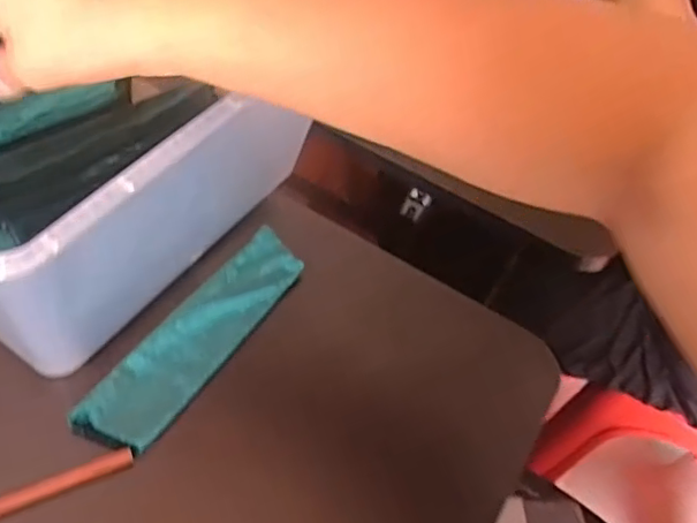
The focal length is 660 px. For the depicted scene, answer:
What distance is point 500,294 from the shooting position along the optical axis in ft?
1.917

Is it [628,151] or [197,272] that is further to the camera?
[197,272]

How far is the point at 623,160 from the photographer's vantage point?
0.798 ft

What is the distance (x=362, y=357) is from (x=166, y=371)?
13.2cm

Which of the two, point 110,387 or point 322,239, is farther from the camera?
point 322,239

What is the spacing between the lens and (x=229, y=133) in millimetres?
443

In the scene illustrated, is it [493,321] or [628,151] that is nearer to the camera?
[628,151]

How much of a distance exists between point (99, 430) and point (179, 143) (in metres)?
0.163

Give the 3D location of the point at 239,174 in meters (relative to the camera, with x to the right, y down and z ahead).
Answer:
(-0.077, -0.061, 0.453)

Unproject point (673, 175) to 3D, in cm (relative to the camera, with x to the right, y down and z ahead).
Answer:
(10.5, -2.8, 23.2)

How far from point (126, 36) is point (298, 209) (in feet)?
0.690

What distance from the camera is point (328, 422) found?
1.422ft

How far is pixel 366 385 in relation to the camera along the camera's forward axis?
0.434 metres

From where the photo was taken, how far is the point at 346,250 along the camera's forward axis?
45.2 centimetres

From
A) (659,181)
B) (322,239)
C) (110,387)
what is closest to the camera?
(659,181)

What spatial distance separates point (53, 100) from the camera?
0.464 meters

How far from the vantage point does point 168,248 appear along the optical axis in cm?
41.5

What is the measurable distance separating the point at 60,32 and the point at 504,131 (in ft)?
0.661

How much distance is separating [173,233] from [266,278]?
0.222ft

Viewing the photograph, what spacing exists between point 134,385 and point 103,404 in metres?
0.020

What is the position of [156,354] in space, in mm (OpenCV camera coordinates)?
(-112, 54, 373)

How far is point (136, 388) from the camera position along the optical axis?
0.361 metres

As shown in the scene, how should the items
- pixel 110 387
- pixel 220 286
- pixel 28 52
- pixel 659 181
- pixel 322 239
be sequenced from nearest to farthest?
1. pixel 659 181
2. pixel 28 52
3. pixel 110 387
4. pixel 220 286
5. pixel 322 239
